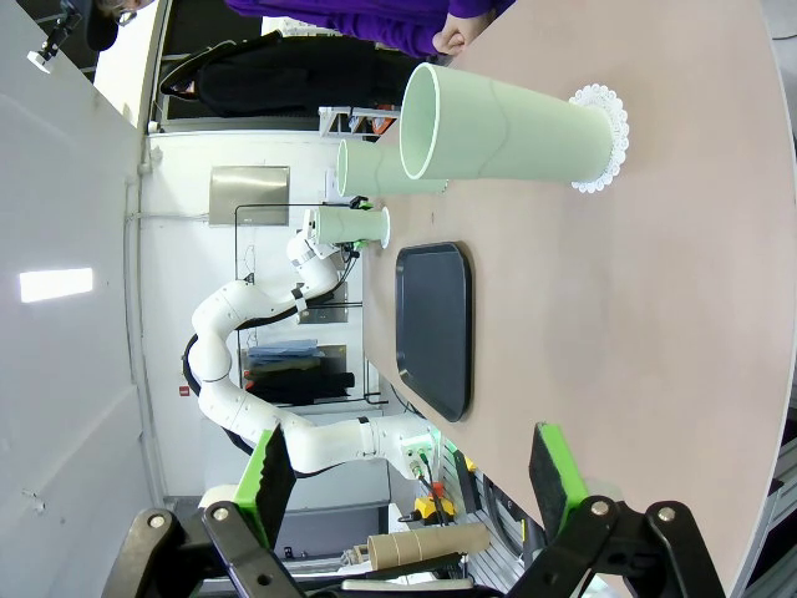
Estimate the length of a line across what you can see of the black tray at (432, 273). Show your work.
True size ≈ 26.2 cm
Edge pixels: (433, 244), (433, 408)
Apparent size = 408 - 244 = 164 px
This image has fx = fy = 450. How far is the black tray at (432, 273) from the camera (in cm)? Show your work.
Depth = focal length × true size / apparent size = 450 × 26.2 / 164 = 71.9 cm
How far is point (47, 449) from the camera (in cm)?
202.8
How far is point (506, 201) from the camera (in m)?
0.500
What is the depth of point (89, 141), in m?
2.644
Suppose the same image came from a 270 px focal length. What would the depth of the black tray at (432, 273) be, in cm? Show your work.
Depth = focal length × true size / apparent size = 270 × 26.2 / 164 = 43.1 cm
